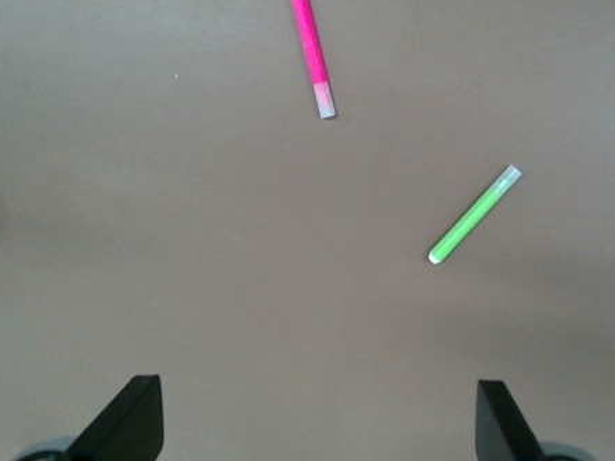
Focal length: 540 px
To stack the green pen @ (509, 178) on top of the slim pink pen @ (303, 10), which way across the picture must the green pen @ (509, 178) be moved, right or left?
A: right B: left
B: left
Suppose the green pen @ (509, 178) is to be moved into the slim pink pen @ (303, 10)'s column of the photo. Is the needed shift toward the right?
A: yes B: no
B: no
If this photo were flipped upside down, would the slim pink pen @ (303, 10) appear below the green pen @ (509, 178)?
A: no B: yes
B: yes
